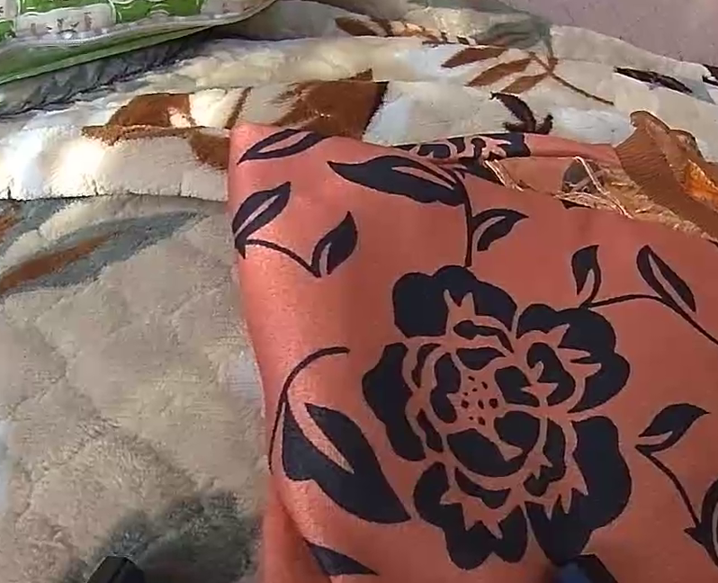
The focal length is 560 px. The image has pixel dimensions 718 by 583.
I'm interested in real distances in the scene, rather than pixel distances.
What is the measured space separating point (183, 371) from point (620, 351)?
118 mm

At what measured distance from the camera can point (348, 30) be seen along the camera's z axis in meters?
0.339

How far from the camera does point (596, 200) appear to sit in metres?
0.211

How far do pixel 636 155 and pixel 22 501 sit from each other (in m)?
0.269

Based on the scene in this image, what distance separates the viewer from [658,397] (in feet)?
0.409

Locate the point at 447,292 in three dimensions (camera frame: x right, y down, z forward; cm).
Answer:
(2.2, 0.0, 13.9)

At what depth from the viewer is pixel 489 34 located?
1.142 ft

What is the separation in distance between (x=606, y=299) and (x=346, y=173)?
3.23 inches

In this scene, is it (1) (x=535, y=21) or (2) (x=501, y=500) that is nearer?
(2) (x=501, y=500)

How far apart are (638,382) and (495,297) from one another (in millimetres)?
43

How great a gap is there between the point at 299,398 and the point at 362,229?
53 mm

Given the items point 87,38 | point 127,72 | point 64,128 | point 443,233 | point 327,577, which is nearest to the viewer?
point 327,577

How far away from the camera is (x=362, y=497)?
100mm

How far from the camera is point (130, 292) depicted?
0.547 feet

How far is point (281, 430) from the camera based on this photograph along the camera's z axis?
0.109 m

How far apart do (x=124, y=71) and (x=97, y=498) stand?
0.865 ft

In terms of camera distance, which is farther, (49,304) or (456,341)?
(49,304)

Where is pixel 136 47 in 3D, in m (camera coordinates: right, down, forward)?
(-0.126, -0.151, 0.287)

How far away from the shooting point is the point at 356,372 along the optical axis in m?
0.117

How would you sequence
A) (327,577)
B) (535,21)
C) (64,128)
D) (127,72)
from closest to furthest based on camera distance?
1. (327,577)
2. (64,128)
3. (127,72)
4. (535,21)

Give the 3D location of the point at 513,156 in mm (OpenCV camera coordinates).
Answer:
(62, -57, 215)

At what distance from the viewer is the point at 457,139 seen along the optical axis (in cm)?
21.6

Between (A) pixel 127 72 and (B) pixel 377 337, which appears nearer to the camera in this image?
(B) pixel 377 337
